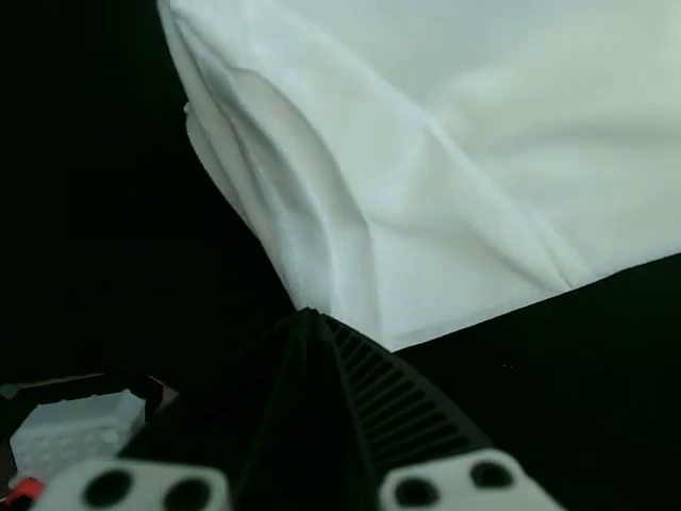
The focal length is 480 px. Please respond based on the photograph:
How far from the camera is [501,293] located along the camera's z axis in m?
0.16

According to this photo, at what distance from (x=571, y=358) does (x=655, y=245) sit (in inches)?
1.92

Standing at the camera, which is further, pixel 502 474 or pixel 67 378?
pixel 67 378

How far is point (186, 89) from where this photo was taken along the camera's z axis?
13.6 cm

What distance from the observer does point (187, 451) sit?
8.5 cm

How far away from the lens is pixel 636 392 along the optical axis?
178 mm

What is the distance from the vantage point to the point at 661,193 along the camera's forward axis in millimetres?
143

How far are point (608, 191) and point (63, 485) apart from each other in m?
0.15

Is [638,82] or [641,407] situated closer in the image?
[638,82]

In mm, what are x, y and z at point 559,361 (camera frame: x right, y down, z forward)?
(75, 38, 173)

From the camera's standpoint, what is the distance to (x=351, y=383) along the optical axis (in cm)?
10.6

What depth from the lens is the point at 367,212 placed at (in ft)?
0.49

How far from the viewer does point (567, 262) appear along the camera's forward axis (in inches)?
6.13

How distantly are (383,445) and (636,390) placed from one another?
13.4 cm

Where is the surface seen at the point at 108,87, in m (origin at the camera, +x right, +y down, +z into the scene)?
(-0.069, -0.047, 0.136)

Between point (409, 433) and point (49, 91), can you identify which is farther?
point (49, 91)

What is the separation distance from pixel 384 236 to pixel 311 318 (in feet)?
0.12
